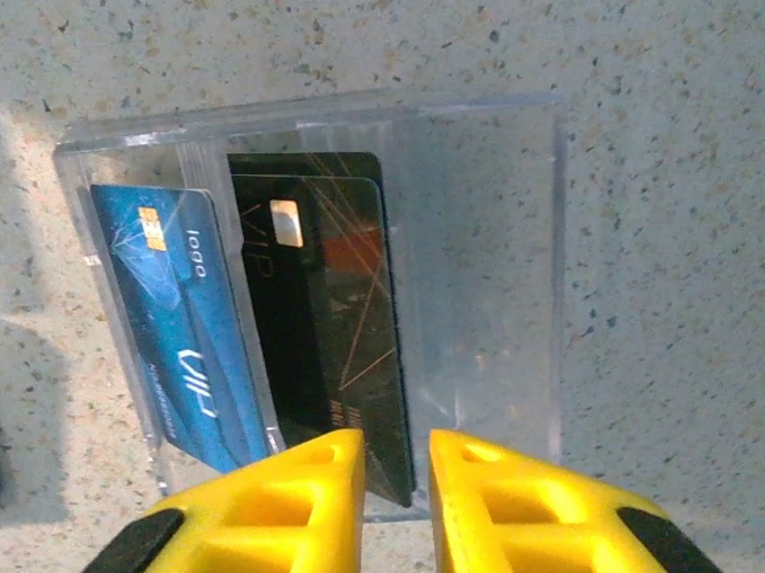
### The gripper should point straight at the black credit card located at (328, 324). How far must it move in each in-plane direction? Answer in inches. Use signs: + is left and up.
[+0.6, +0.2]

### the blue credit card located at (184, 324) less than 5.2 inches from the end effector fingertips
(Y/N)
Y

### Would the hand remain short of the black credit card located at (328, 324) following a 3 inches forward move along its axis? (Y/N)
N

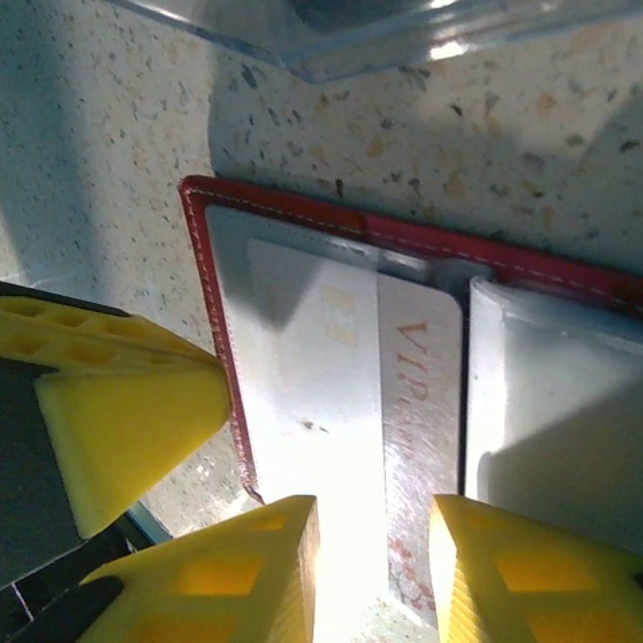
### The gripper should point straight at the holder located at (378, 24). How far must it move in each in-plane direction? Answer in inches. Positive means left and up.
[+0.0, +3.1]

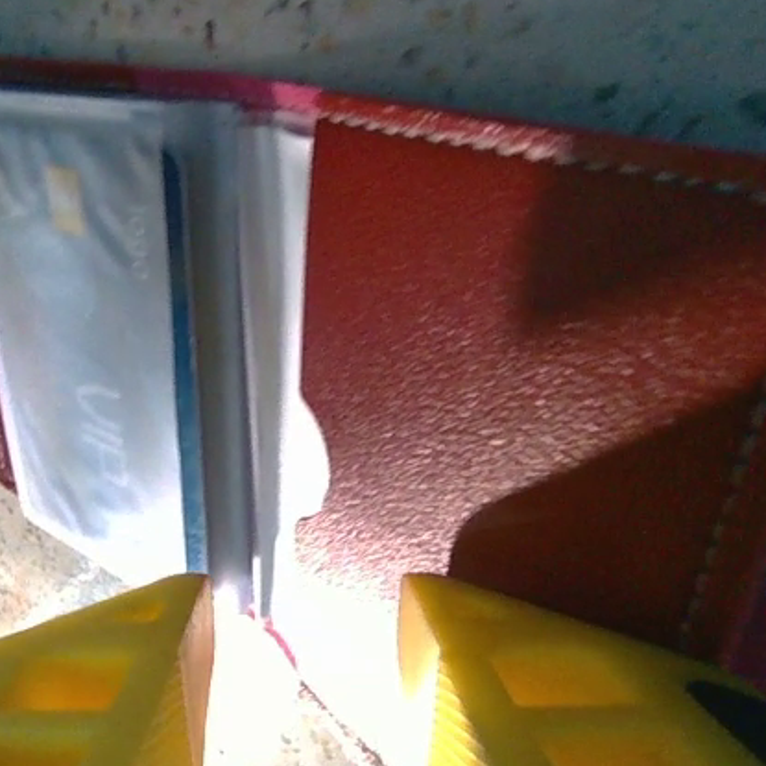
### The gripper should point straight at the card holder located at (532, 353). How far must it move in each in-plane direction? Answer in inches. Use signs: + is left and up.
[-1.0, +1.4]

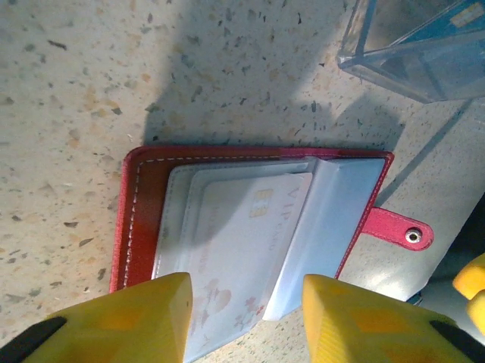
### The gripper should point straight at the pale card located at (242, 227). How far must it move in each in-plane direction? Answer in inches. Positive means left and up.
[+0.1, +0.3]

